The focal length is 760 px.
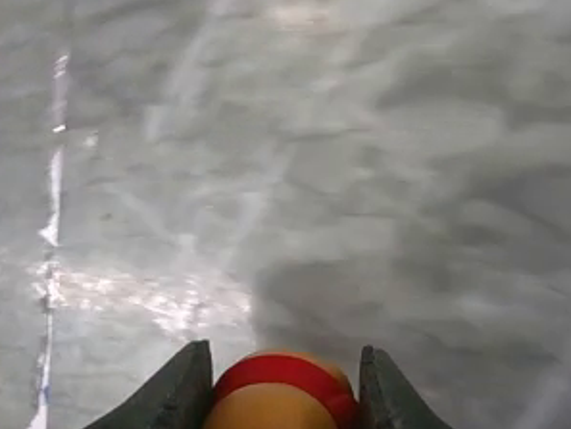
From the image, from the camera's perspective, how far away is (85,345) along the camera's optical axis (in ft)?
0.60

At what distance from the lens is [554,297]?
0.16 meters

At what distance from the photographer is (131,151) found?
0.17 meters

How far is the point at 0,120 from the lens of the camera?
0.18m

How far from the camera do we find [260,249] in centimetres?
17.3

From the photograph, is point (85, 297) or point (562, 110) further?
point (85, 297)

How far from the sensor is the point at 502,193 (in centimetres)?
16.2

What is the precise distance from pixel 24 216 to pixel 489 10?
0.378ft

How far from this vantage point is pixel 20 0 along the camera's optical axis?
175 mm

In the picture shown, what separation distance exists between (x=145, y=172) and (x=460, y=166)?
0.07 meters

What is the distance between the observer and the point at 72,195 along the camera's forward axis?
0.18 metres

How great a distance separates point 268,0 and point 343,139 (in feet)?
0.11

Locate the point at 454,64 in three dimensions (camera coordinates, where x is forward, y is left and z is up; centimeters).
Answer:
(16.1, -3.6, 3.1)

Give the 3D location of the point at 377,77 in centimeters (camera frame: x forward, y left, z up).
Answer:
(16.4, -2.0, 2.9)

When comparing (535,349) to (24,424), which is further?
(24,424)

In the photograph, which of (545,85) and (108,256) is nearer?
(545,85)

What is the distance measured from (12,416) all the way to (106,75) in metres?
0.09

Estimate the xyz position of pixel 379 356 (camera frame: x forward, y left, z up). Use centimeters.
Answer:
(15.2, -1.9, -2.9)

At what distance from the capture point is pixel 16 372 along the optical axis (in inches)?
7.38

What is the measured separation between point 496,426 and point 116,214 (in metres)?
0.10
